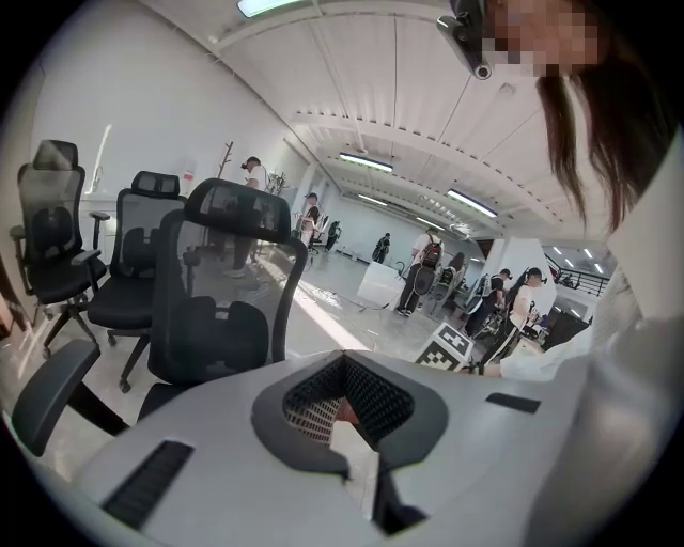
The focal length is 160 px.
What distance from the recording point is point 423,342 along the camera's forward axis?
2152 millimetres

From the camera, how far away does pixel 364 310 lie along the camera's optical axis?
2544 millimetres

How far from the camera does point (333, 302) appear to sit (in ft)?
7.89

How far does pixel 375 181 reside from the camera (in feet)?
14.10

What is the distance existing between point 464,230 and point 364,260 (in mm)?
3285

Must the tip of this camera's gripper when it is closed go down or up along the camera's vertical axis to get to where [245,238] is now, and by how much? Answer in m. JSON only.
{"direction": "up", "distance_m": 0.174}

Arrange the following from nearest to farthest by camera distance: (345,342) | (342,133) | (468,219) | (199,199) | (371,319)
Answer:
1. (199,199)
2. (345,342)
3. (371,319)
4. (342,133)
5. (468,219)

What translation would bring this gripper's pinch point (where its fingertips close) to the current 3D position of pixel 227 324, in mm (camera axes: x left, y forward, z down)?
(374, 330, 107)

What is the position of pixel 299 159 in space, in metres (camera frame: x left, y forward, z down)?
(1.123, 3.690, -3.024)

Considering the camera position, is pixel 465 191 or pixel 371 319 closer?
pixel 371 319

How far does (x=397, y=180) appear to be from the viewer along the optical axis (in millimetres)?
4003

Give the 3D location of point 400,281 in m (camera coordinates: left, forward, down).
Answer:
(-1.093, 2.956, 0.145)

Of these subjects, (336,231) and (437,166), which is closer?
(437,166)

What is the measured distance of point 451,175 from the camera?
2.70m

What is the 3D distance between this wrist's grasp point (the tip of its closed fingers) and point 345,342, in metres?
1.63

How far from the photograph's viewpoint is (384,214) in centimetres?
452.3

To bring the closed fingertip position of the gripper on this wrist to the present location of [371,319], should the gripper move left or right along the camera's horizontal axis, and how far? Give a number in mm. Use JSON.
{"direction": "right", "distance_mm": 417}

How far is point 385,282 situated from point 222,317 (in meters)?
2.87

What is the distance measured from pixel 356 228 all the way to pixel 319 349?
393.8 cm

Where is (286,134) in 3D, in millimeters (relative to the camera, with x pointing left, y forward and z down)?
(1199, 2764, -3039)

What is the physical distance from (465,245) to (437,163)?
3083 millimetres

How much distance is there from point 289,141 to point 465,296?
652.1 cm

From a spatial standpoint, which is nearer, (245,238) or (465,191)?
(245,238)

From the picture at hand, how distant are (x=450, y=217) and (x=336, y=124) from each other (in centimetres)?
394.9

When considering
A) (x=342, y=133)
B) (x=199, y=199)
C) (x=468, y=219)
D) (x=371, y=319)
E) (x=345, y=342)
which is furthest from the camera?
(x=468, y=219)

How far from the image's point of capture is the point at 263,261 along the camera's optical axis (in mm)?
530

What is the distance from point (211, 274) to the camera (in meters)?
0.43
